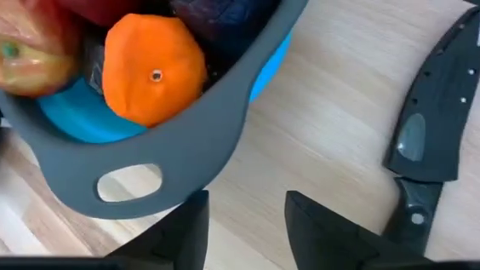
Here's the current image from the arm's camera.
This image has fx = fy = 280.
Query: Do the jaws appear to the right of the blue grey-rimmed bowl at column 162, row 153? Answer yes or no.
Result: Yes.
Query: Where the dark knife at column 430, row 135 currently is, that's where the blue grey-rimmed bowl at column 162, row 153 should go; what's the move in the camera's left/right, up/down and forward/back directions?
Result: Right 13.8 cm, then up 1.0 cm, then forward 4.7 cm.
